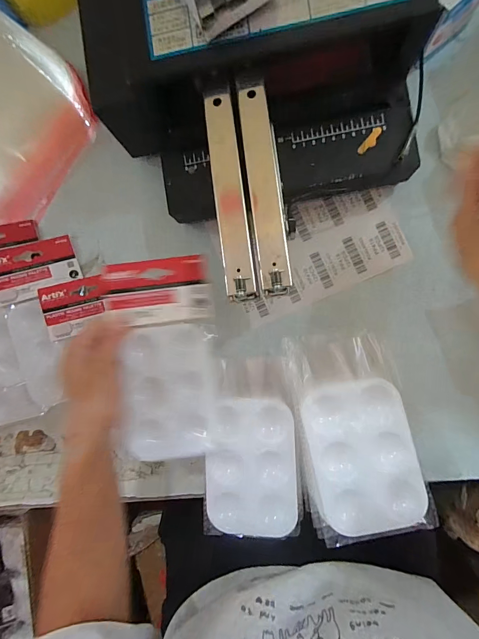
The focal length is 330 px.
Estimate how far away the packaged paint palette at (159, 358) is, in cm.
32.5
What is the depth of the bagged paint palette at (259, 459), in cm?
31.7
